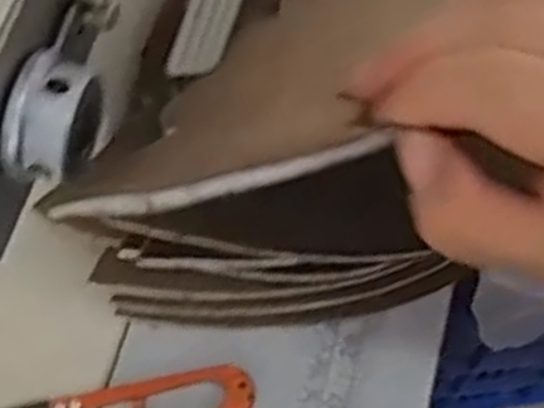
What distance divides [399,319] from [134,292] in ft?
0.358

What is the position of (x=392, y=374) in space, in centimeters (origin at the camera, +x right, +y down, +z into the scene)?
(4.8, 6.8, 38.6)

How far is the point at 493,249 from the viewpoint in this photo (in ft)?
0.834

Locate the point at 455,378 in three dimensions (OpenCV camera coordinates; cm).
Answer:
(19.5, 18.7, 103.5)

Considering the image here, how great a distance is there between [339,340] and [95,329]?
0.100 m

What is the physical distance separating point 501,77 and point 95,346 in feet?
0.705

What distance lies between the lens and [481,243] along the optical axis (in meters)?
0.254

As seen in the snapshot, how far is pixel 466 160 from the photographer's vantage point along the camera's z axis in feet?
0.823

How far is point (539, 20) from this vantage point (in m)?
0.240

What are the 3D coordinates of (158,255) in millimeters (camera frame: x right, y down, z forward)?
(-44, 20, 365)

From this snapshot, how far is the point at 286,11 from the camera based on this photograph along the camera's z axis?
38.4 centimetres

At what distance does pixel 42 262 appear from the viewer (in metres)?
0.382

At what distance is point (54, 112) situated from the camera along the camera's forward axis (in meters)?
0.263

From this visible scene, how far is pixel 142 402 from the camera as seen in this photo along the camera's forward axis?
0.374 metres

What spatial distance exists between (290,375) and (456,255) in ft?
0.487

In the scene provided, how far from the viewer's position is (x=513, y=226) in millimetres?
253

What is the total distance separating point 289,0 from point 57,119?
15.3 centimetres
